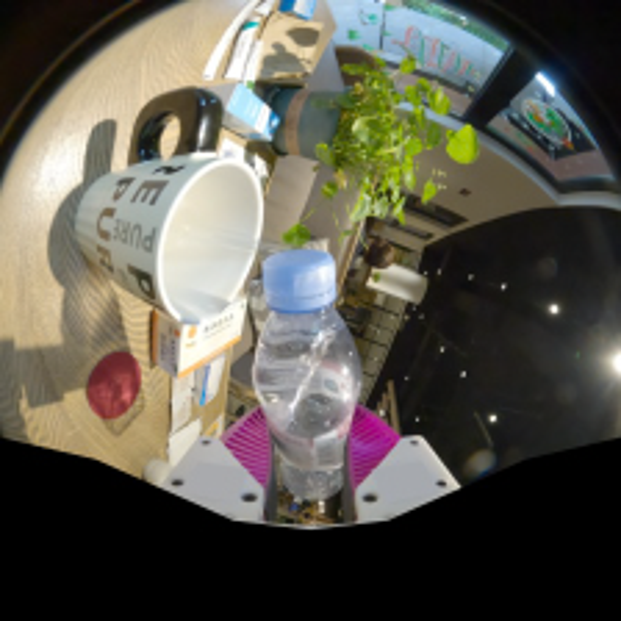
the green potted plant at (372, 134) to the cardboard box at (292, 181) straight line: 84.6 cm
